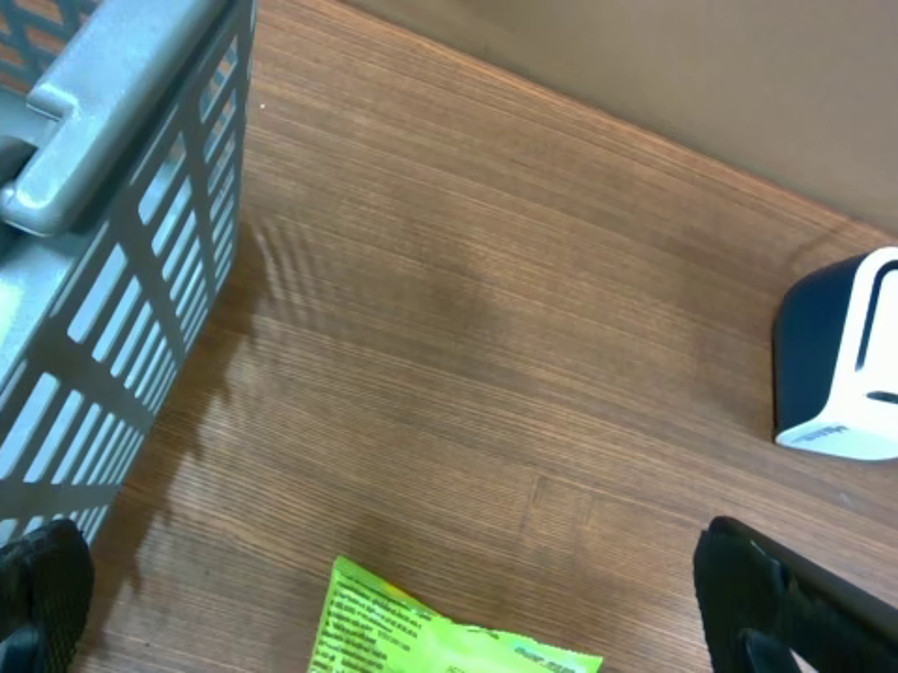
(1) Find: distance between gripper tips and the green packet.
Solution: Roughly 9.7 inches.
